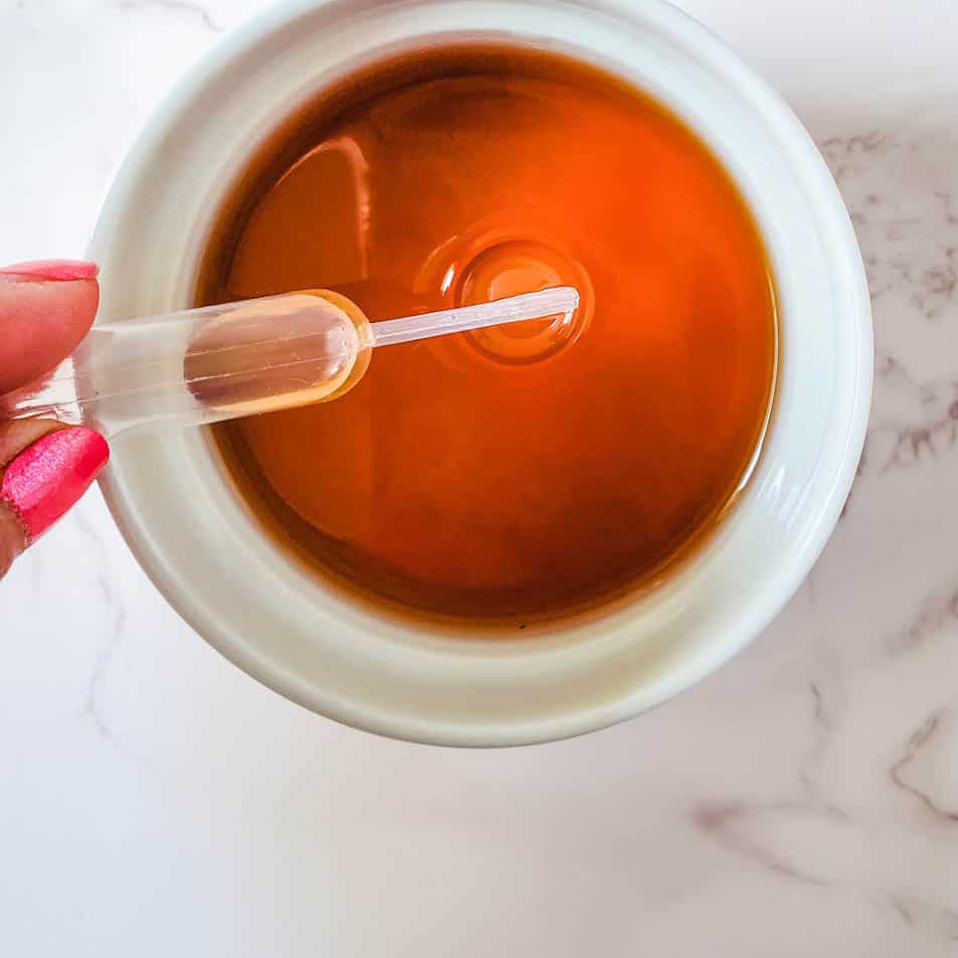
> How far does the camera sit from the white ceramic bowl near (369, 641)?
Approximately 32 centimeters
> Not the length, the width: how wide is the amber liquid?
Approximately 9 centimeters
